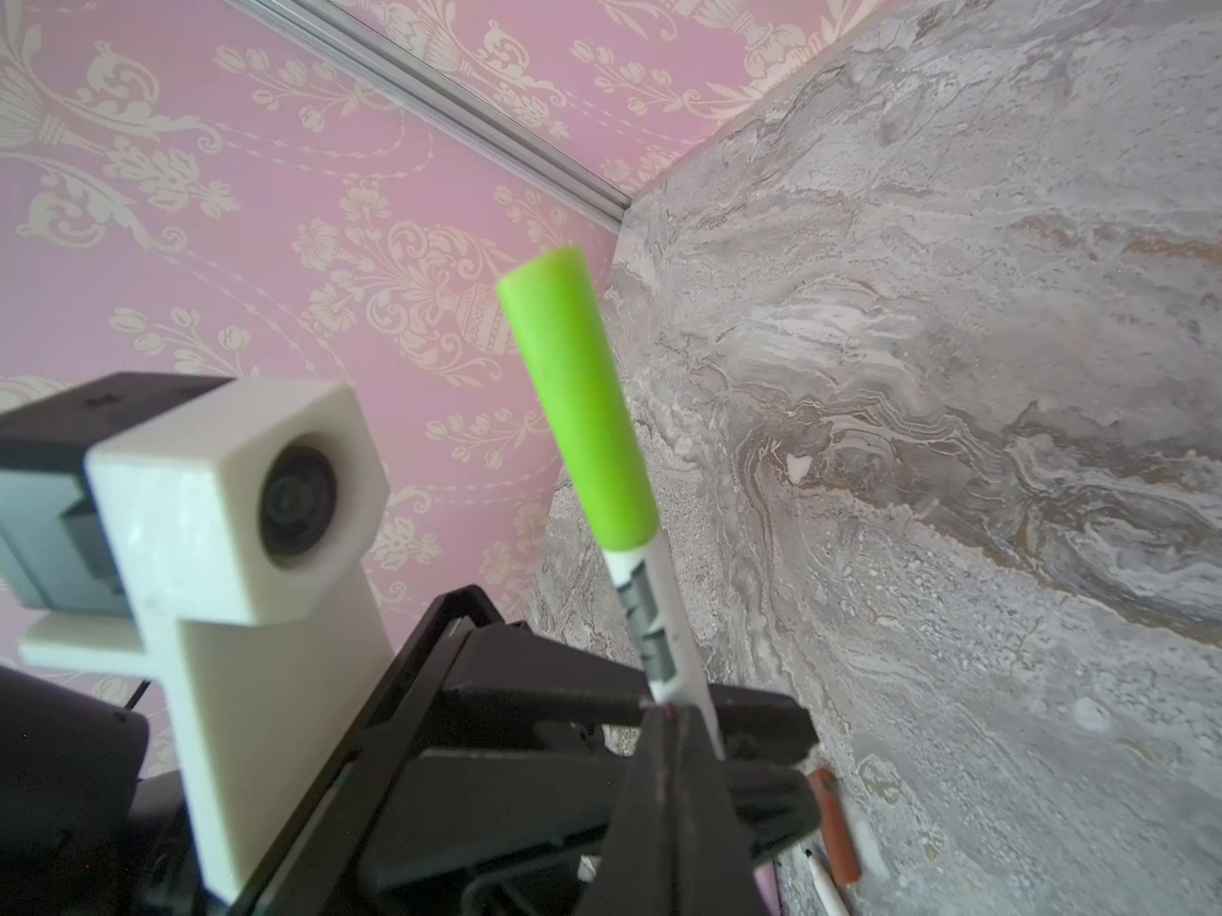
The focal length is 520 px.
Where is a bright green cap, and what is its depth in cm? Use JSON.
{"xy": [546, 293], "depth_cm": 6.6}
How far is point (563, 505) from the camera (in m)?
0.604
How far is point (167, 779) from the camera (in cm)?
13.4
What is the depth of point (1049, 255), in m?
0.242
